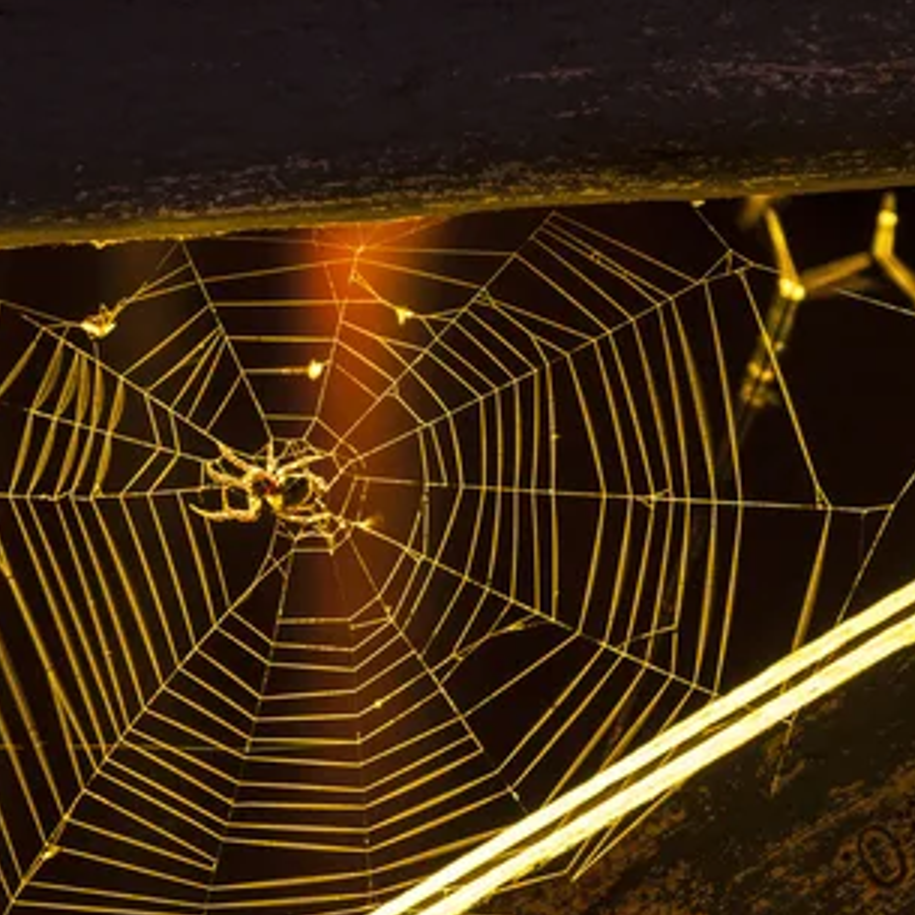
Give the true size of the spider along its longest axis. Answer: 2.7 cm.
